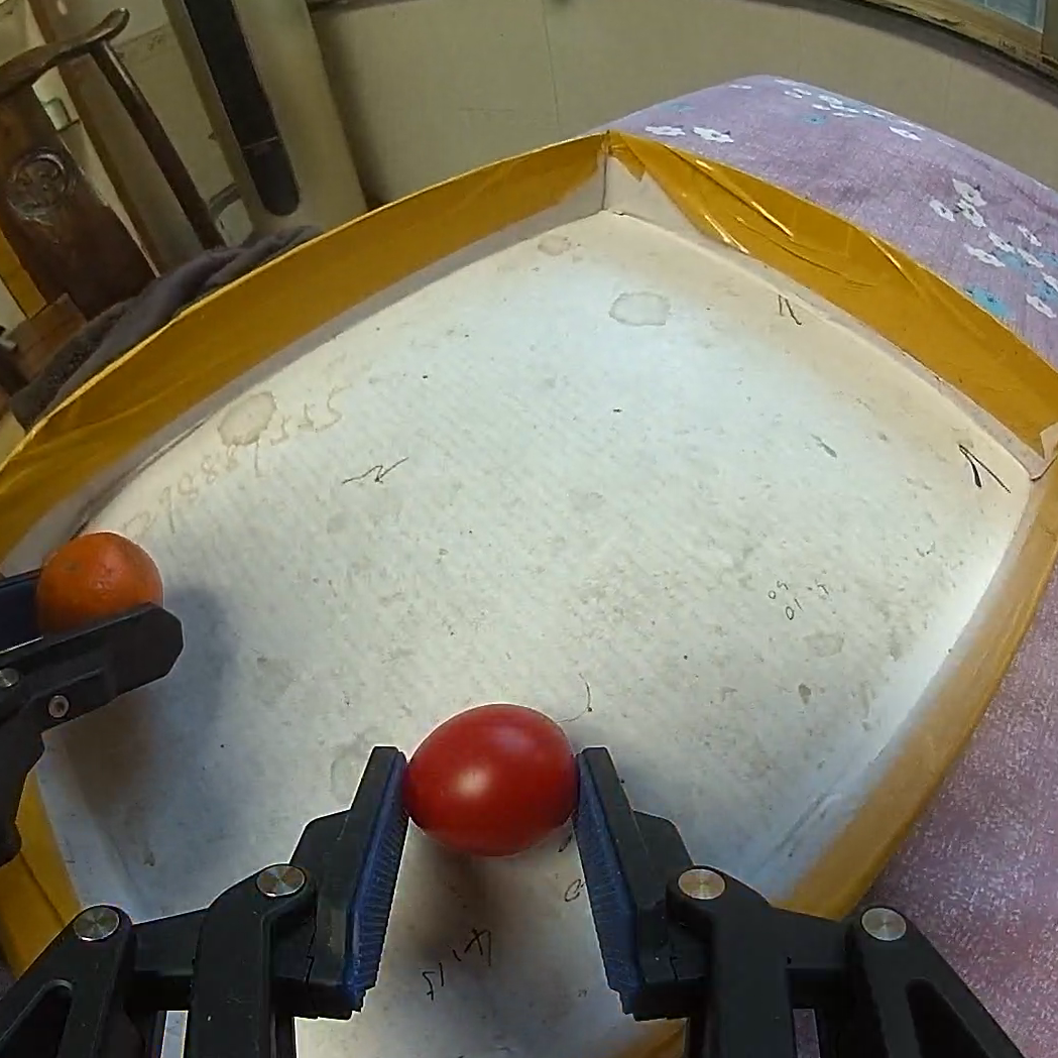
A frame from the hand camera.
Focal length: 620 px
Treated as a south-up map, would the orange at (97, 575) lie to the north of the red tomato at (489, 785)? no
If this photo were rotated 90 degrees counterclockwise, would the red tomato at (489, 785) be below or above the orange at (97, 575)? above
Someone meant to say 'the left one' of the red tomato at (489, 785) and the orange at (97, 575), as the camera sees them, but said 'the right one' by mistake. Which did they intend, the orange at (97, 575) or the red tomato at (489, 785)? the orange
